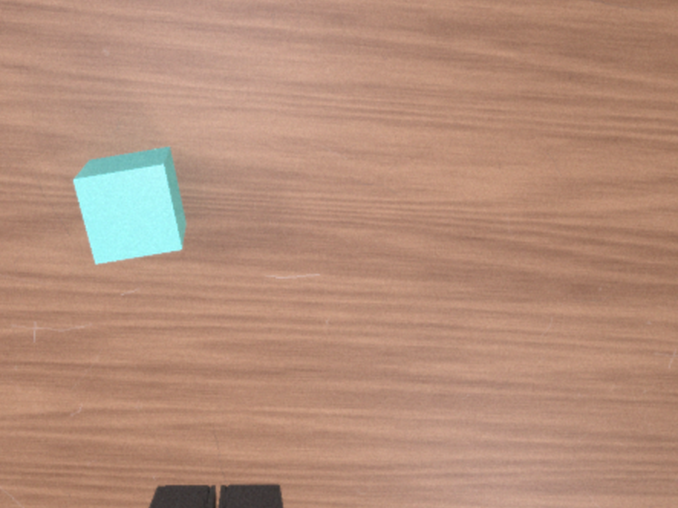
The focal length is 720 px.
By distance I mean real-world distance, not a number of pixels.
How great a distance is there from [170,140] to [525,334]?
14.6 cm

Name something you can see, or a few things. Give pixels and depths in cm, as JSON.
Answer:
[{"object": "cube", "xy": [132, 205], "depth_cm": 20.8}]

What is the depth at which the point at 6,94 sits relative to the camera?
217mm

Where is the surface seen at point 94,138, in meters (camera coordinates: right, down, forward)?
(-0.078, -0.037, 0.226)

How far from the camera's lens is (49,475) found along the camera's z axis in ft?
0.867

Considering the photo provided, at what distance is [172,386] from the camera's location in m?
0.259

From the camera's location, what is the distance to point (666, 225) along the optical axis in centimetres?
26.6

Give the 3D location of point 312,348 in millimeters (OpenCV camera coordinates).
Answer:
(-10, 34, 262)

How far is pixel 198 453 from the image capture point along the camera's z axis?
10.64 inches

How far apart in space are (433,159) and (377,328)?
0.063 metres

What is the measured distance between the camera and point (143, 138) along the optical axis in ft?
0.748

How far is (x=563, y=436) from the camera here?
0.954 feet

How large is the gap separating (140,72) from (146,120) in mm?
15

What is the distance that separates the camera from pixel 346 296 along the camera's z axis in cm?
25.7
